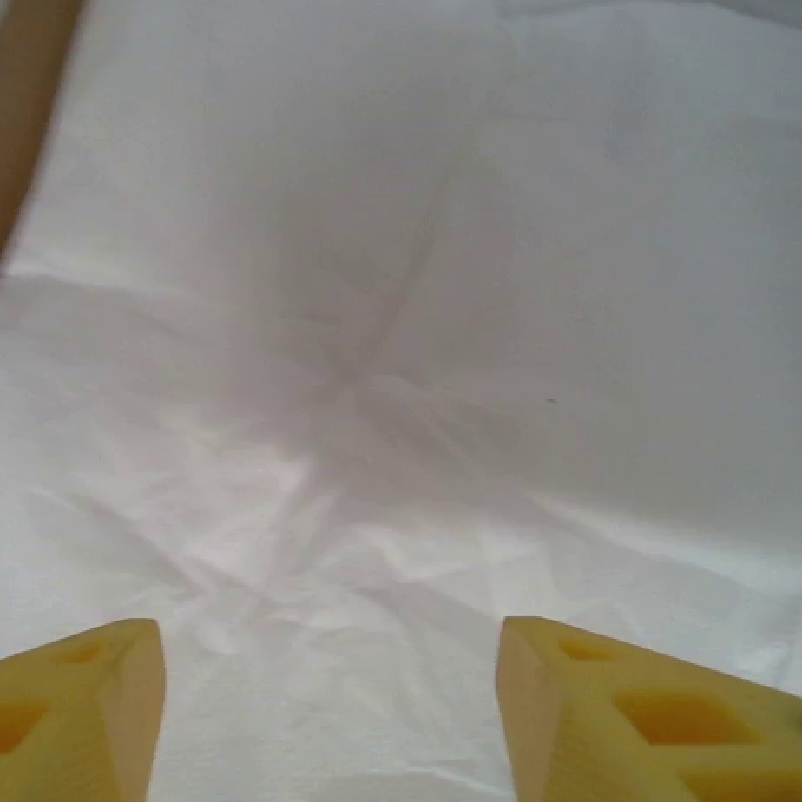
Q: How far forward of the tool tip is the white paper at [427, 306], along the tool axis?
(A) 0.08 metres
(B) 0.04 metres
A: A
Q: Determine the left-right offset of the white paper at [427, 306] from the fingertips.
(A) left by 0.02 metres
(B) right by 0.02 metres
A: B
